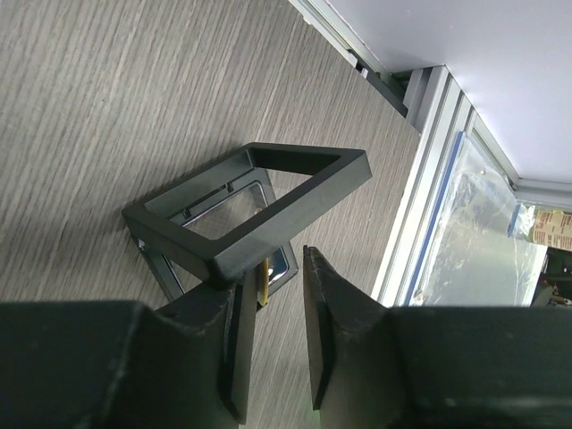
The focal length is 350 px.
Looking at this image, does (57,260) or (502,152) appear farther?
(502,152)

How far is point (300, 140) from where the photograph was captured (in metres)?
0.202

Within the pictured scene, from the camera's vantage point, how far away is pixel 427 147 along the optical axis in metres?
0.299

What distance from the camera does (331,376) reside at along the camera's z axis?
2.73 inches

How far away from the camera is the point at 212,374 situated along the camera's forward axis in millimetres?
63

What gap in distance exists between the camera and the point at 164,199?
14.4cm

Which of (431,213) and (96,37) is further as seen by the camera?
(431,213)

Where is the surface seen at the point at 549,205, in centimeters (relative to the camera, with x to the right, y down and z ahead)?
(35.3, -1.2, 46.7)

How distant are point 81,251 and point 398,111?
251 mm

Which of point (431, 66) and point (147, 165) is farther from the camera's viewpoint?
point (431, 66)

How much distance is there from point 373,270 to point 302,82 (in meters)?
0.156

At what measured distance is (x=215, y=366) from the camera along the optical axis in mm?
65

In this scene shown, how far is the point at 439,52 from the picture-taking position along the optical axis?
0.278 metres

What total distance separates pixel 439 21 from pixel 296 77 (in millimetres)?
130

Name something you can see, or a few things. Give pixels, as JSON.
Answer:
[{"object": "small black open-frame box", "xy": [267, 201]}, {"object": "brooch", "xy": [265, 283]}]

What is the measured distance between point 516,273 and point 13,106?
0.634 metres

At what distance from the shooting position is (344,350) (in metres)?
0.054

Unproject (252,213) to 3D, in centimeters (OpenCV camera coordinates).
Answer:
(-1.8, -0.1, 17.7)
